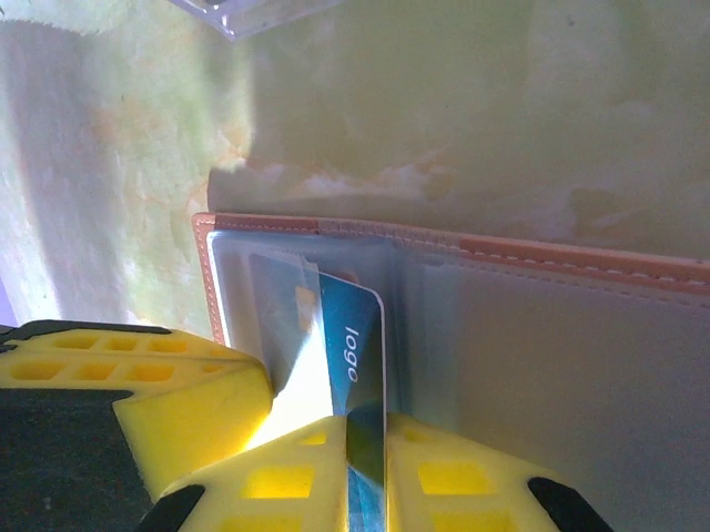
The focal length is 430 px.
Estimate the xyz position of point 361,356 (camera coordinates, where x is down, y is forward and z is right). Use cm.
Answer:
(1.8, 8.5, 0.1)

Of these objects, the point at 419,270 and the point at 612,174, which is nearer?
the point at 612,174

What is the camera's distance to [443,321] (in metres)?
0.094

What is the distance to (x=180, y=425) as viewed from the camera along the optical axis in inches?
3.86

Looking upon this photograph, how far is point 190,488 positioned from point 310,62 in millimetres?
88

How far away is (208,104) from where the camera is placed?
0.129 metres

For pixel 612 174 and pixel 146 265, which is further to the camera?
pixel 146 265

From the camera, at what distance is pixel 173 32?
0.428ft

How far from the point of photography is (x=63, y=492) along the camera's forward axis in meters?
0.088

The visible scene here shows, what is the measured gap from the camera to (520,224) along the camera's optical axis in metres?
0.077

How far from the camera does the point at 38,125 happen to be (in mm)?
240

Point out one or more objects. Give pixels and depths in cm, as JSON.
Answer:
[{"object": "blue card", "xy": [357, 345], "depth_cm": 8.5}, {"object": "card holder", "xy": [555, 334], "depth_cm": 7.9}]

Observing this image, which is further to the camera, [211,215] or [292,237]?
[211,215]

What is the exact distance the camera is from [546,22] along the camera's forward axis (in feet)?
0.215

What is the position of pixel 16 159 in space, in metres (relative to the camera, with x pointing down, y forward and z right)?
(-0.073, 0.291, -0.233)

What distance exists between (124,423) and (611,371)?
0.095 metres

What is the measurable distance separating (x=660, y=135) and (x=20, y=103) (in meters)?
0.317

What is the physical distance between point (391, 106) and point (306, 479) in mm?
71
